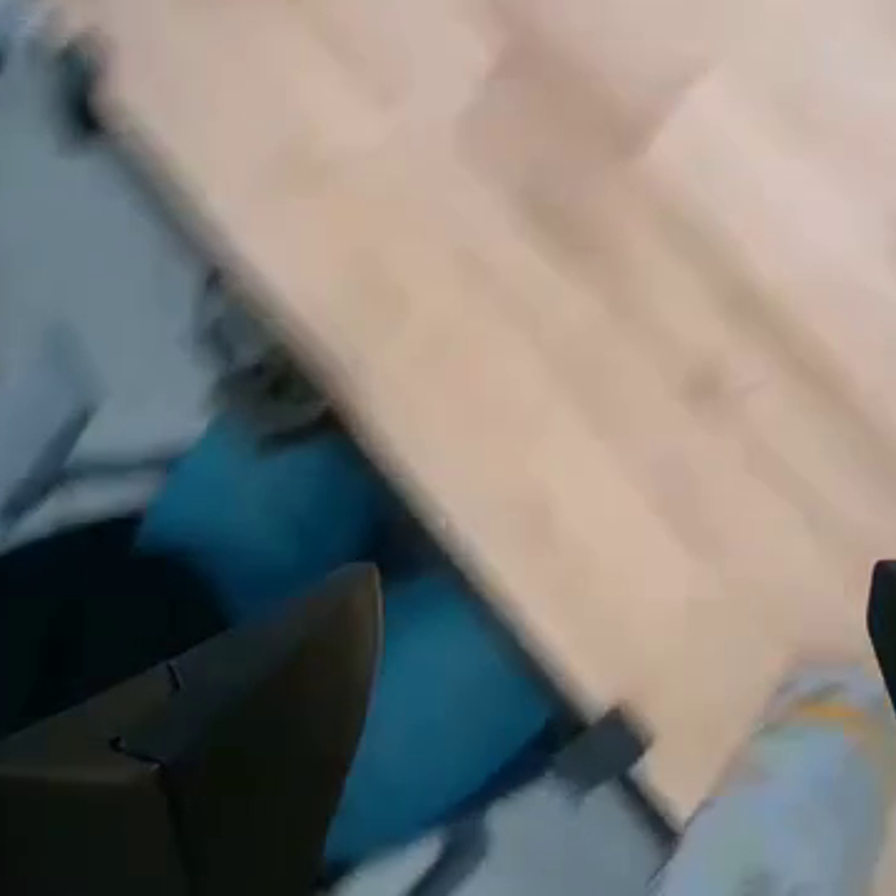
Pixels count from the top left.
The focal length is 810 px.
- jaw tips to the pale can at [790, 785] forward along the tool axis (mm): 102
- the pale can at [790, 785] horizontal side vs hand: right
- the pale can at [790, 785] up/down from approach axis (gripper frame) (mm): 129 down
